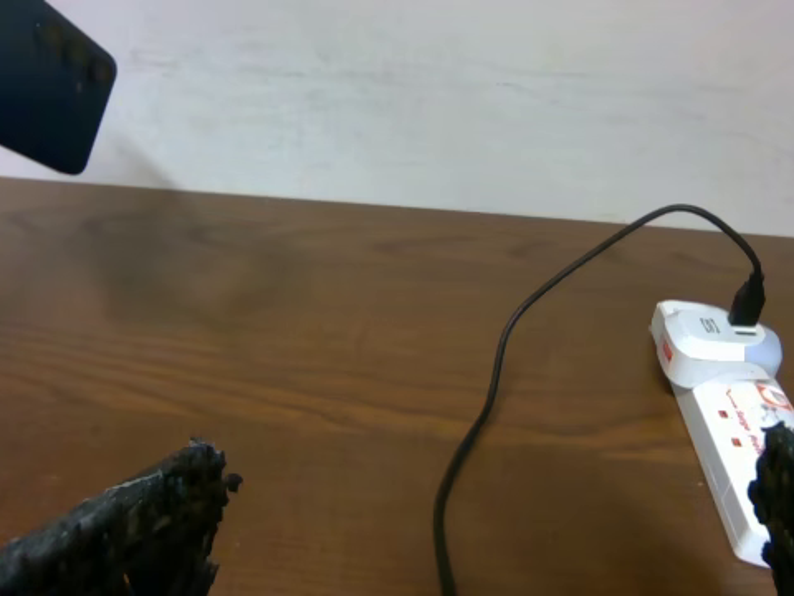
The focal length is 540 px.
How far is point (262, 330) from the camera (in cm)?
40.8
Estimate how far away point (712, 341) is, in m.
0.324
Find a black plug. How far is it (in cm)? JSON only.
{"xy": [750, 298], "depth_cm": 32.6}
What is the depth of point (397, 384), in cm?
36.1
